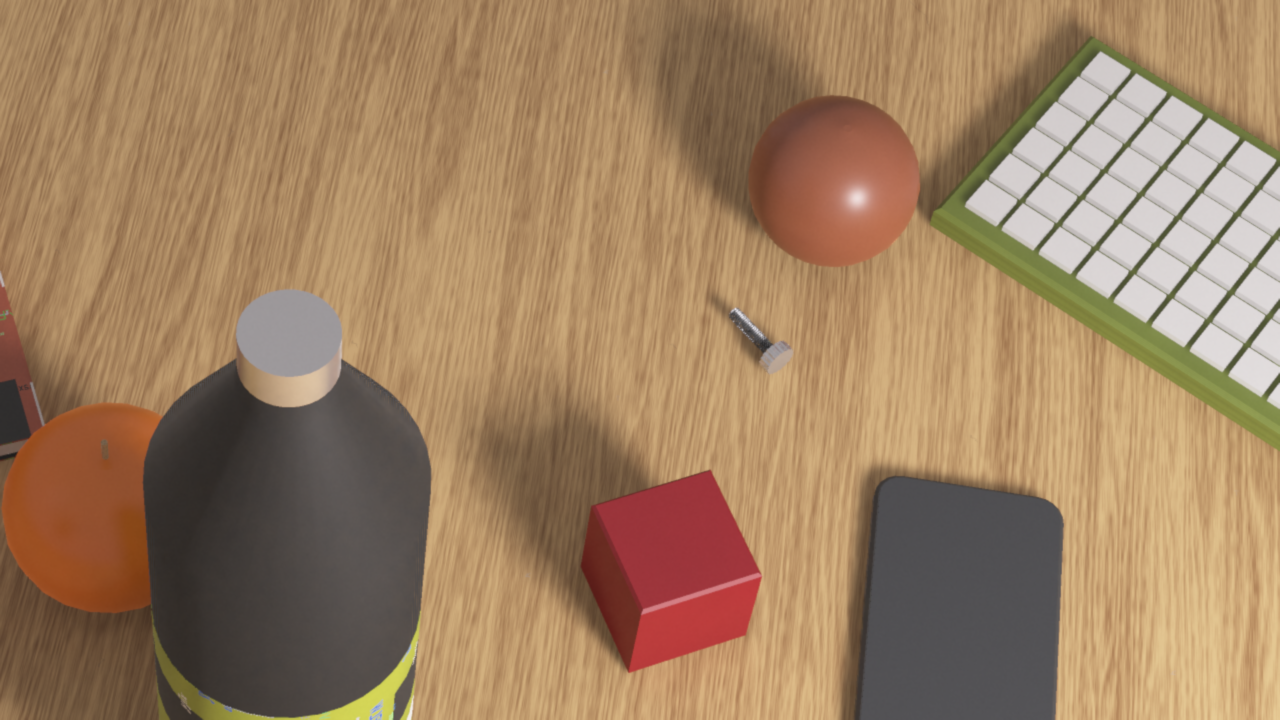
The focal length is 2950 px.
width of the ball in scene (mm) = 70
the bottle range from camera (mm) = 869
d(the bottle near 286,531, the ball near 834,181) (mm) = 400
